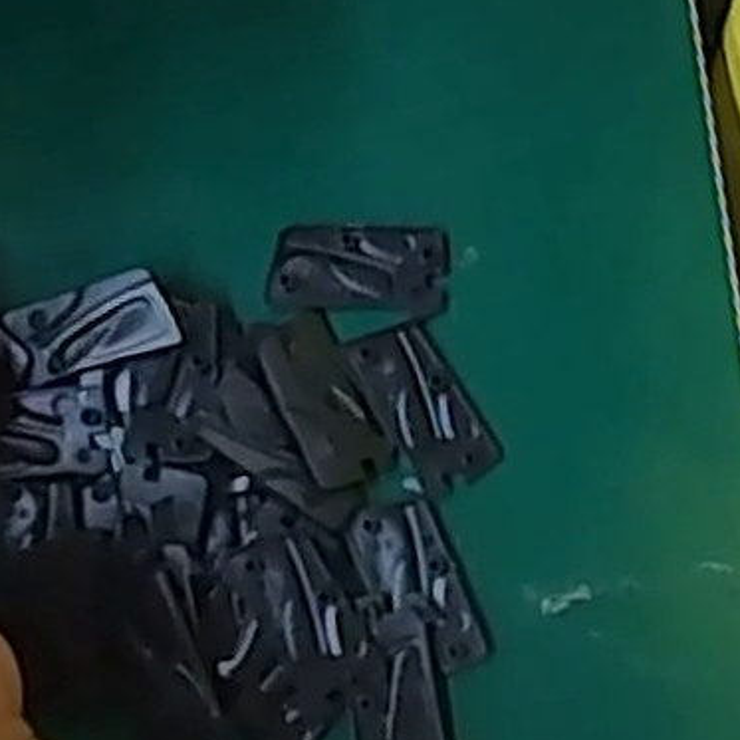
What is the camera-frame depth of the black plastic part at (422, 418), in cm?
28.0
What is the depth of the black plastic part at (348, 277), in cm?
28.5
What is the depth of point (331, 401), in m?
0.278
